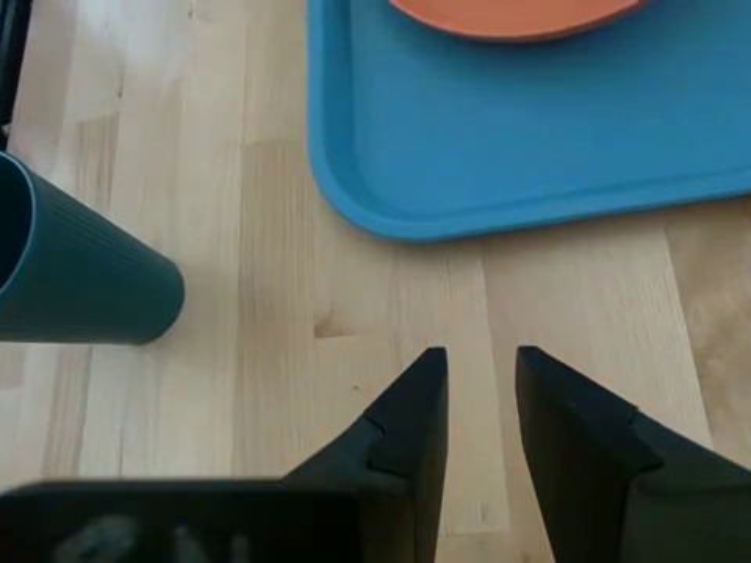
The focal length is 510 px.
At which pixel can you see the cup, and how far away, in cm? Return JSON.
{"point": [47, 252], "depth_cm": 20.0}
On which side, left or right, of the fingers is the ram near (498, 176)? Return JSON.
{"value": null}
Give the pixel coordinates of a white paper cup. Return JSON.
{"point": null}
Tell the distance of the fingers tips to the tray near (595, 143). In cm, please. Return JSON.
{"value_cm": 19.8}
